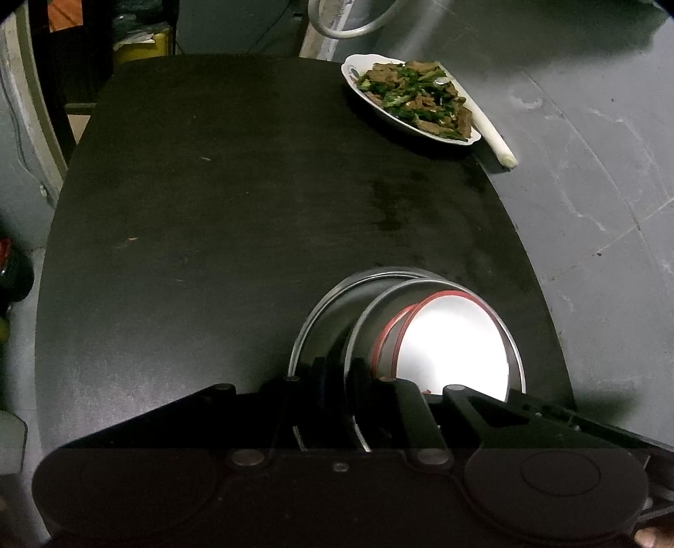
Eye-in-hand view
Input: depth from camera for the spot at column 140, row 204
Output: Estimated at 20.1 cm.
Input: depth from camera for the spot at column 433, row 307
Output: Estimated at 15.9 cm.
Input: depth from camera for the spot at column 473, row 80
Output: Estimated at 34.6 cm.
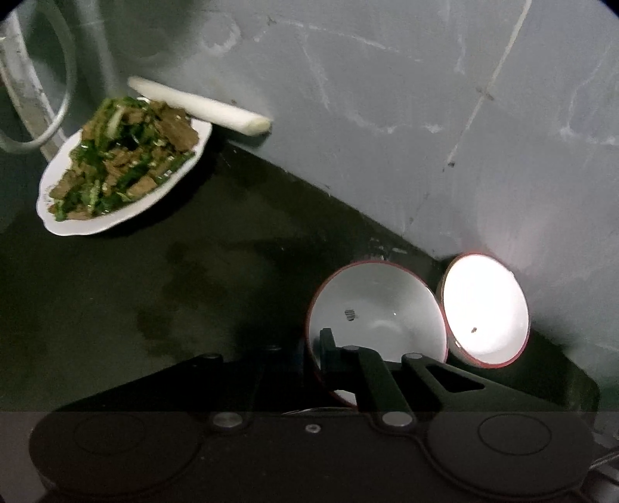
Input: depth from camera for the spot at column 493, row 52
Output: Estimated at 9.4 cm.
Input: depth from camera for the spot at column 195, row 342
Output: Estimated at 17.9 cm.
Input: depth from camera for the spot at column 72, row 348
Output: Estimated at 15.9 cm.
